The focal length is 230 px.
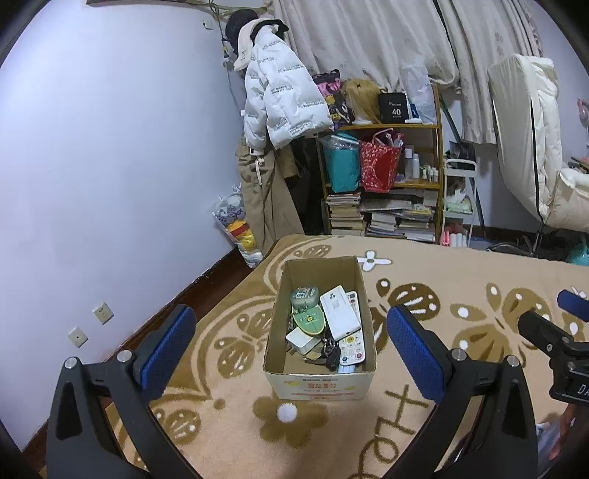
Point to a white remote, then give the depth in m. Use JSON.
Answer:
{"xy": [352, 343], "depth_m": 0.327}

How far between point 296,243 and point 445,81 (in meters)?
1.21

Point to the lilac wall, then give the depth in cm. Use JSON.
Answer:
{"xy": [110, 184], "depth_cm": 79.1}

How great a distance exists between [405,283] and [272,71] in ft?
3.20

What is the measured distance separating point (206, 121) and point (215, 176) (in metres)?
0.36

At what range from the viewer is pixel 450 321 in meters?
0.35

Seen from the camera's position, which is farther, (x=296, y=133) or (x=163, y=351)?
(x=296, y=133)

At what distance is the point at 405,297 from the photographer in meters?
0.44

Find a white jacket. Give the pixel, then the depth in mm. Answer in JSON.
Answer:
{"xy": [280, 103], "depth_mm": 824}

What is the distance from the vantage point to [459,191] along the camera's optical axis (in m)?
0.96

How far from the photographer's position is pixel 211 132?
4.081 ft

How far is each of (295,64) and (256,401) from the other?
1.19 metres

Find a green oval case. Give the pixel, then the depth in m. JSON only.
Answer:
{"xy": [308, 320], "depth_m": 0.398}

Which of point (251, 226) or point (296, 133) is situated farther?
point (251, 226)

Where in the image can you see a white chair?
(534, 147)

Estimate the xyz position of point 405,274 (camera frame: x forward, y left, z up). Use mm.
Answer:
(500, -276, -81)

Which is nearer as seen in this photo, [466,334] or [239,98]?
[466,334]

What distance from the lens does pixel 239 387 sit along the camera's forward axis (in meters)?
0.33

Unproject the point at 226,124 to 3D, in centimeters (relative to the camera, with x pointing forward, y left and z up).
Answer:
(132.6, 43.1, 77.2)

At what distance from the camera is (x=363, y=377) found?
0.754 ft

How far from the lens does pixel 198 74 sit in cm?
106.0

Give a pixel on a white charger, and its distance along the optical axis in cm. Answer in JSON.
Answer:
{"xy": [303, 340], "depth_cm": 37.0}

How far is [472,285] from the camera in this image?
40.6 centimetres
